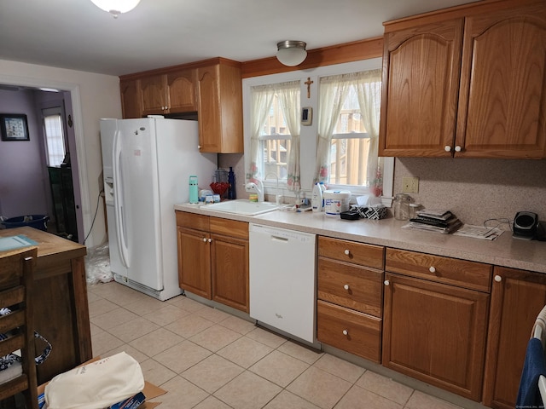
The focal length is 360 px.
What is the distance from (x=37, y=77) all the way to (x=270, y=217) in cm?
267

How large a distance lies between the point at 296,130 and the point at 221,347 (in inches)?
71.2

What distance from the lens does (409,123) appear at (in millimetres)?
2186

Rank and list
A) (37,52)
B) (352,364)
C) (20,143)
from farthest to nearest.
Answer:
(20,143) > (37,52) > (352,364)

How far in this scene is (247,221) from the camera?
2693 millimetres

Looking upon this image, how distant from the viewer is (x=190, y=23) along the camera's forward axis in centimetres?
222

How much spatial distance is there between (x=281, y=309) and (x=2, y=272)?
5.72ft

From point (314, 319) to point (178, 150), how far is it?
1.90 meters

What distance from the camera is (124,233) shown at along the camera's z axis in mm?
3432

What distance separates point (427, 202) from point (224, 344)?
5.73 feet

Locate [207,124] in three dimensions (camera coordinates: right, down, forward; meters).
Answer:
(-0.60, -0.73, 3.29)

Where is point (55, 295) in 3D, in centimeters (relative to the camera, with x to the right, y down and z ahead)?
(-113, 47, 187)

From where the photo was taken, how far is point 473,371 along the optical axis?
72.3 inches

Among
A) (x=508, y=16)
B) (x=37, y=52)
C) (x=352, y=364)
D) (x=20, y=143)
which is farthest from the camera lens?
(x=20, y=143)

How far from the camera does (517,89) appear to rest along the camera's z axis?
183cm

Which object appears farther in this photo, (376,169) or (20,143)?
(20,143)

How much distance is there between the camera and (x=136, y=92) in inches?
150

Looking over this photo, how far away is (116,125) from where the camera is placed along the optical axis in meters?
3.27

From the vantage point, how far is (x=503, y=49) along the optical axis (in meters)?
1.84

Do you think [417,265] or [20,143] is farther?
[20,143]

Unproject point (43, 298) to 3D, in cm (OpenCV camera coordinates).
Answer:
(-117, 48, 183)

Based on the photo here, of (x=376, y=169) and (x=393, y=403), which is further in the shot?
(x=376, y=169)

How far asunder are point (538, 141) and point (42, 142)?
6.34 m
